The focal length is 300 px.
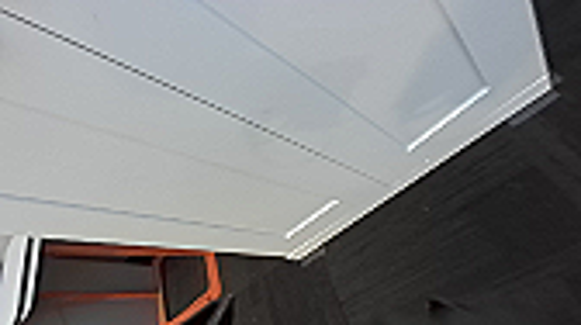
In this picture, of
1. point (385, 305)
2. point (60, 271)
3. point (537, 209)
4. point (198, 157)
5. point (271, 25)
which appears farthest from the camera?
point (60, 271)

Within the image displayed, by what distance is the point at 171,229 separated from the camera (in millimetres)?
641

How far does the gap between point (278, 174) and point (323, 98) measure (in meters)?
0.189

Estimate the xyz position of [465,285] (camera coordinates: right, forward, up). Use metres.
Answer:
(0.411, 0.674, -0.270)

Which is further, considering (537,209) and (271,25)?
(537,209)

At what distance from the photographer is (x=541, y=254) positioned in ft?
1.968

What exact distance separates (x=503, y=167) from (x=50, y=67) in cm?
84.6

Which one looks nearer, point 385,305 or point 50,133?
point 50,133

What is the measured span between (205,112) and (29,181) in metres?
0.272

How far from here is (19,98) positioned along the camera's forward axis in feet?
1.144

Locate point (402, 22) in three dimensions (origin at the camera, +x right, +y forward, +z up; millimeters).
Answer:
(165, 410, 195)

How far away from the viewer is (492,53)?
517mm

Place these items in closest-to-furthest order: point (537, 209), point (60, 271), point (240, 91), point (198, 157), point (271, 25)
point (271, 25)
point (240, 91)
point (198, 157)
point (537, 209)
point (60, 271)

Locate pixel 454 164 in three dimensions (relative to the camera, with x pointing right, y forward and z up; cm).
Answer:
(43.3, 75.6, 0.3)

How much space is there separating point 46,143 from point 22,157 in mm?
41

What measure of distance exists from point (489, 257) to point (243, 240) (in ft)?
1.865

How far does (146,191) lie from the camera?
20.53 inches

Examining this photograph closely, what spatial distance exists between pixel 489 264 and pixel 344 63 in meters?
0.557

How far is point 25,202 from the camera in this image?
45.5 centimetres

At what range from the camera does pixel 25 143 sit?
15.03 inches

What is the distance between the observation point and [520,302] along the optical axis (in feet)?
1.977

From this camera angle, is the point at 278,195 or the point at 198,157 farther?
the point at 278,195

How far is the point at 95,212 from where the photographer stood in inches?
20.57
